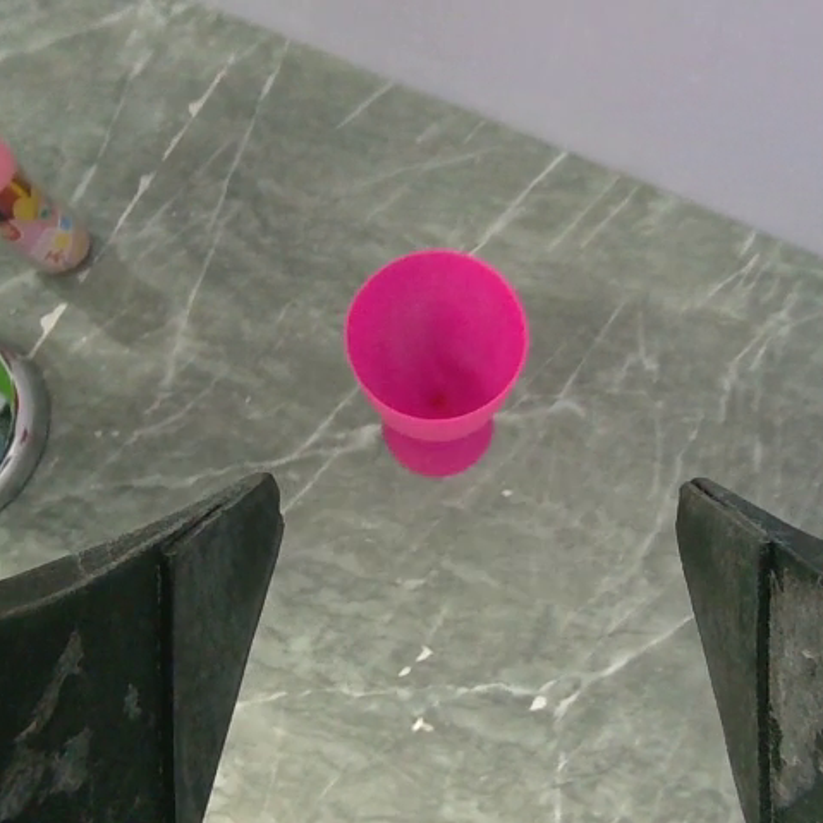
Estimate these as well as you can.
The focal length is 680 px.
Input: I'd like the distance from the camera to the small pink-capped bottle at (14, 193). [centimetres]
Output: about 39.7 cm
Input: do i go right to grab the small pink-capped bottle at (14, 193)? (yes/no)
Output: no
